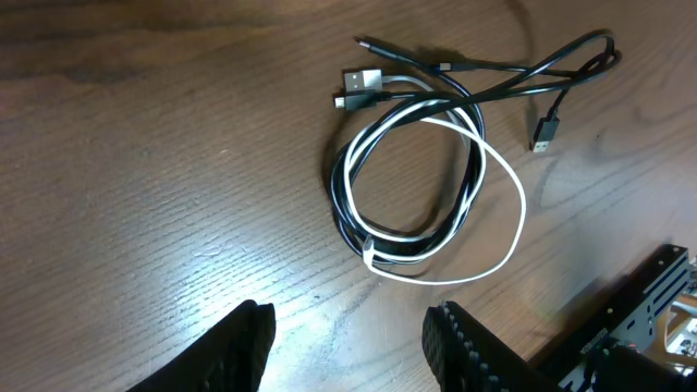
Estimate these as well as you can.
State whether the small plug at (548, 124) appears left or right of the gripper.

right

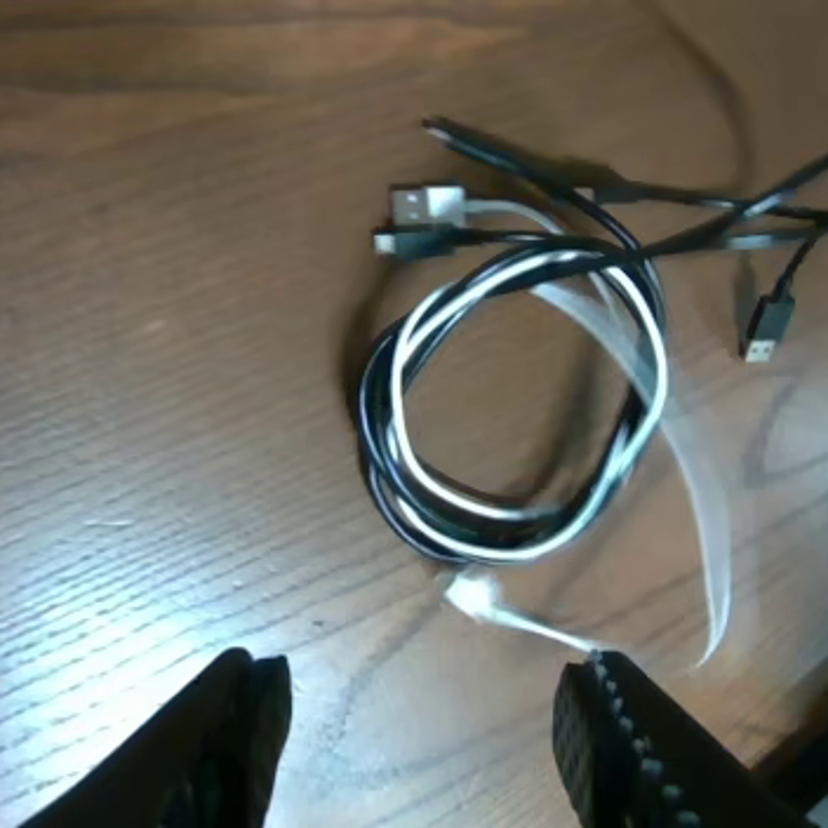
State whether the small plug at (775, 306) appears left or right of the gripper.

right

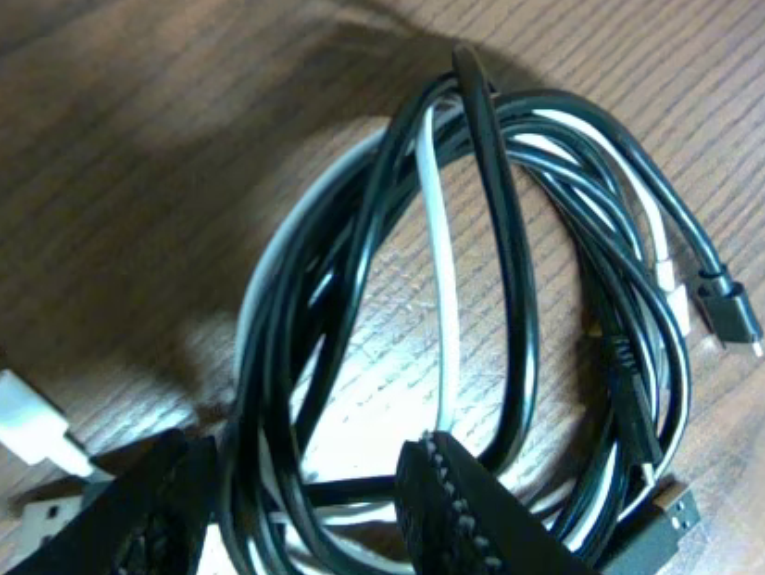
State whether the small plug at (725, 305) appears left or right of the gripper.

right

